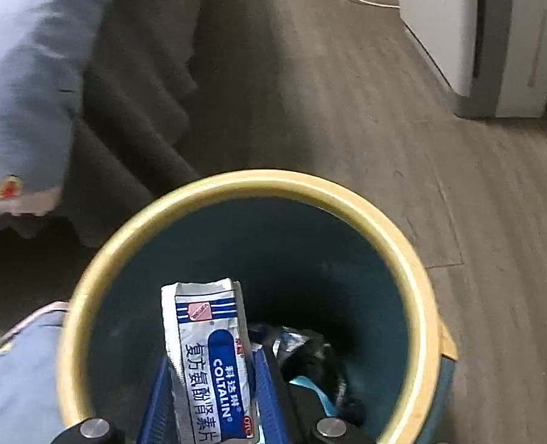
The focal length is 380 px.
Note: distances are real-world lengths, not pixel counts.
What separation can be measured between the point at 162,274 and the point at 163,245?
2.9cm

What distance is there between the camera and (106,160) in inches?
15.15

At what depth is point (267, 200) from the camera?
29.2 centimetres

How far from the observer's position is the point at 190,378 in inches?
4.16

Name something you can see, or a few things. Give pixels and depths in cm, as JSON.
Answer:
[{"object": "crumpled white-and-blue Coltalin sachet", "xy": [210, 362], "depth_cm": 10.9}]

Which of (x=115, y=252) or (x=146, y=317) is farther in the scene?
(x=146, y=317)

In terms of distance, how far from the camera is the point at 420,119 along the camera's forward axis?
67.4cm

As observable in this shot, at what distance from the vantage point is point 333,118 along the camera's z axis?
0.713 meters

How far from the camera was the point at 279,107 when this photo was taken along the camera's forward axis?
76.3 centimetres

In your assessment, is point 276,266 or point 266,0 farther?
point 266,0

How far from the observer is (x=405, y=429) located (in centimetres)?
16.6

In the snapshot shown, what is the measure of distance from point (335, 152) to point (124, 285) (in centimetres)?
47.6

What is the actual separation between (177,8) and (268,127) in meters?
0.322

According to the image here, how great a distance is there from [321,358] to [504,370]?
0.262m

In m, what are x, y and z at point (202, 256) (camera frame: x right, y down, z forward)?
(-0.063, 0.030, 0.324)

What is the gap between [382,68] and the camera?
792 millimetres

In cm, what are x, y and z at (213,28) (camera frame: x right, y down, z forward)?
(-16.8, -63.6, 109.1)

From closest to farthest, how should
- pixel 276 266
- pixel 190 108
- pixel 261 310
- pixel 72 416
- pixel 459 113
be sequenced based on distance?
1. pixel 72 416
2. pixel 276 266
3. pixel 261 310
4. pixel 459 113
5. pixel 190 108
